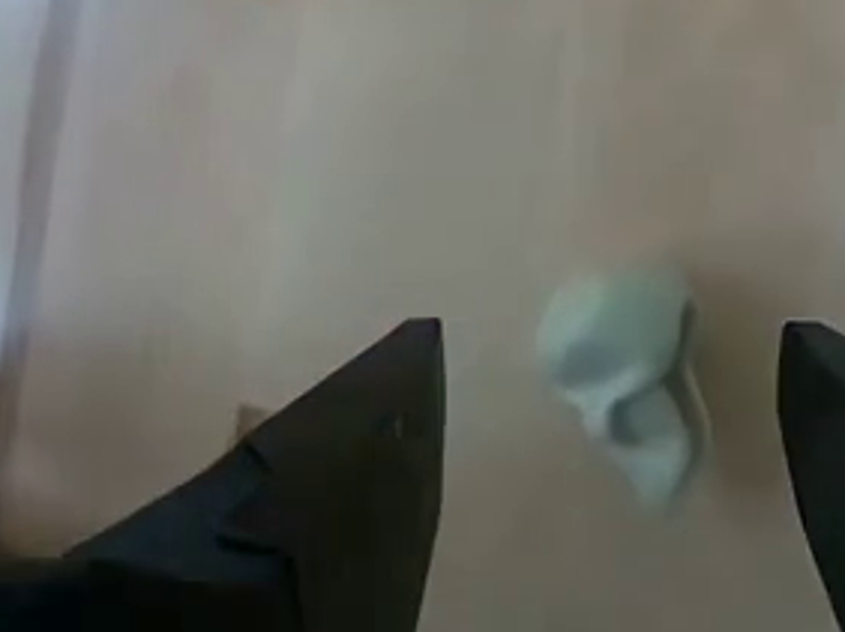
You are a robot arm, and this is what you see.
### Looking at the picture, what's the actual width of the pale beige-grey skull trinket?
About 19 millimeters.

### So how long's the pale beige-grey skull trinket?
About 32 millimeters.

